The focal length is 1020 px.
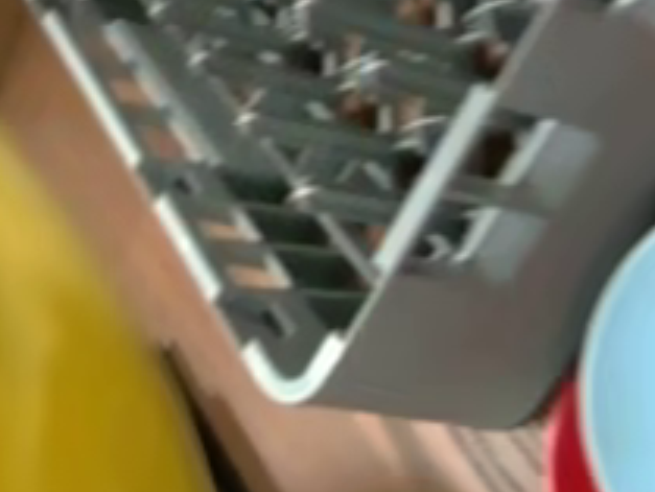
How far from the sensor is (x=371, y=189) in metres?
0.461

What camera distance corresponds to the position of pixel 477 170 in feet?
1.064

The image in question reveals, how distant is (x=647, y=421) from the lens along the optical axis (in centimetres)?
33.5

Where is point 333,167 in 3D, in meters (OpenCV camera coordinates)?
(0.001, -0.036, 0.470)

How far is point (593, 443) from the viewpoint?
0.324 m

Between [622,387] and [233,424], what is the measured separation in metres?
0.267

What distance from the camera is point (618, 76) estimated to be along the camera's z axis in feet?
1.039

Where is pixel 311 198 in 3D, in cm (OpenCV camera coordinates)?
(-0.9, -2.2, 47.2)

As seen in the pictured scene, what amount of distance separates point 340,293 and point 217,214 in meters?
0.064

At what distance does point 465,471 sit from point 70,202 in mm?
412

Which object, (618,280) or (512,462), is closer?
(618,280)

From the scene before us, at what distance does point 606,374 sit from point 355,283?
0.149m

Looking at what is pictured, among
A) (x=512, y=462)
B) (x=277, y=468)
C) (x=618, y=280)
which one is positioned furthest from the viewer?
(x=277, y=468)

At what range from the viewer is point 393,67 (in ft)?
1.256

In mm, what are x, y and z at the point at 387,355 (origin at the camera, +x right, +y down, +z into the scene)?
(18, 36, 351)

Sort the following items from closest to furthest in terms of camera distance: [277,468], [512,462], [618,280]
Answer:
[618,280] → [512,462] → [277,468]

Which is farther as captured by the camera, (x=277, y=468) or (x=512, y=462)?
(x=277, y=468)

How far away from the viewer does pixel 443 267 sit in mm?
340

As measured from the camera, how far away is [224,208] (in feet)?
1.489

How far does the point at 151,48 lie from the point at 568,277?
0.943 ft

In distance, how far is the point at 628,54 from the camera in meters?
0.313

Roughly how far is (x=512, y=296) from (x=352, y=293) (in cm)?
9.7
